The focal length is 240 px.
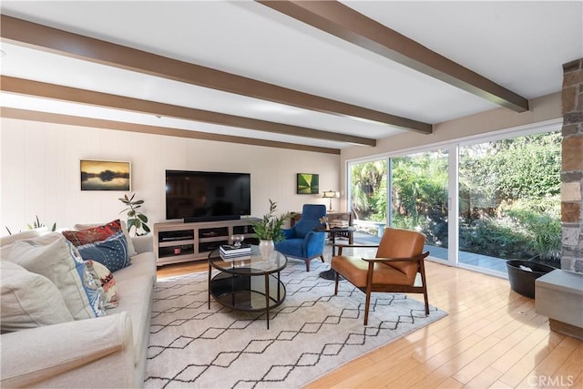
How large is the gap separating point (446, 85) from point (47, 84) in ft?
14.3

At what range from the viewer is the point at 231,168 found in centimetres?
499

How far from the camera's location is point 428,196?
443 centimetres

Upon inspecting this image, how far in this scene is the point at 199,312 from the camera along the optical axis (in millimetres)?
2396

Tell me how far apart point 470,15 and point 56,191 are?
5298 millimetres

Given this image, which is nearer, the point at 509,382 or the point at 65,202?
the point at 509,382

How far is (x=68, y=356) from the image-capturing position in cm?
97

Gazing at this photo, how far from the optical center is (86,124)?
12.6ft

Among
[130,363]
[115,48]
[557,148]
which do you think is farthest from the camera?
[557,148]

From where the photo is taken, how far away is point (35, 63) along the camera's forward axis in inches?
87.6

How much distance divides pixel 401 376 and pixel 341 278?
176cm

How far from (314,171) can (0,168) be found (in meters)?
5.32

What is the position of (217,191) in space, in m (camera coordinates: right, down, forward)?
(-1.38, -0.05, 4.55)

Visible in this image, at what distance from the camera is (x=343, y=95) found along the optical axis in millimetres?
3047

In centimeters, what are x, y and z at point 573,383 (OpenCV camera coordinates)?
(179, 120, 155)

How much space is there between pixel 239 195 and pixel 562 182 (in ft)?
14.4

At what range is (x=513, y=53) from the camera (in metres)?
2.14

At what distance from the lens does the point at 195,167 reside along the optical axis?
4.66m

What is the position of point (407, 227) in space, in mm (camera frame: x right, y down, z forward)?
(2278, 643, 4801)

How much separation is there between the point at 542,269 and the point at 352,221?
11.3 feet

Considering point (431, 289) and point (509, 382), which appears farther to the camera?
point (431, 289)

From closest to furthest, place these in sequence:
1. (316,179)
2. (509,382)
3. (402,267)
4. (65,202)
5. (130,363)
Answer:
(130,363) → (509,382) → (402,267) → (65,202) → (316,179)

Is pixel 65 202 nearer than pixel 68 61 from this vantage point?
No
